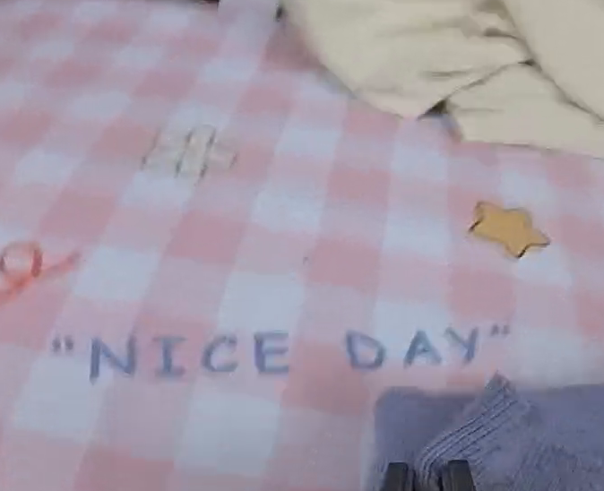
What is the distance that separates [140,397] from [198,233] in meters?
0.07

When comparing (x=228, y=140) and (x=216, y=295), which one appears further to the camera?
(x=228, y=140)

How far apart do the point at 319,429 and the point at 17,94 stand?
22.7 centimetres

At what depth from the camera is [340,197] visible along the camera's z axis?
272 mm

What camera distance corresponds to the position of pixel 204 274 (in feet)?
0.76

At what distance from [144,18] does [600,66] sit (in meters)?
0.27

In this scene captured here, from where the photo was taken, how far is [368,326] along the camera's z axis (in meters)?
0.22

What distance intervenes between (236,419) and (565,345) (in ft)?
0.40

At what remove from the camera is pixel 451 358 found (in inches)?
8.45

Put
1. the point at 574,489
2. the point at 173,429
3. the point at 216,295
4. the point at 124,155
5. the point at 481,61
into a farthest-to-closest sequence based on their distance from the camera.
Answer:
the point at 481,61
the point at 124,155
the point at 216,295
the point at 173,429
the point at 574,489

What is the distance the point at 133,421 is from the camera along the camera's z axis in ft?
0.60

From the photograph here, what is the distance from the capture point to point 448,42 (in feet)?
1.11

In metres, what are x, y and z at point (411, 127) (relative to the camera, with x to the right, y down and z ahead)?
(0.052, -0.058, 0.322)

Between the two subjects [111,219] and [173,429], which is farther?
[111,219]

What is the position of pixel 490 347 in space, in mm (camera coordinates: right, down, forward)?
(64, 35, 220)

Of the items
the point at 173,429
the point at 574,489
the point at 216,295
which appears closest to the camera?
the point at 574,489

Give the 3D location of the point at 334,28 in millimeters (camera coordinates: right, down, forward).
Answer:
(14, -115, 341)

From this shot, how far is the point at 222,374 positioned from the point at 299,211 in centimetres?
8.4

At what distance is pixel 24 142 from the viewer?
27.7cm

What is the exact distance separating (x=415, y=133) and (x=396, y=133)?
1.0 cm

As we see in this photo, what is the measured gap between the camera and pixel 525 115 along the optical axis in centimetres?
33.0

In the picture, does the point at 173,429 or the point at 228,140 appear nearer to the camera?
the point at 173,429

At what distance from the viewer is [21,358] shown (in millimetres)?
194
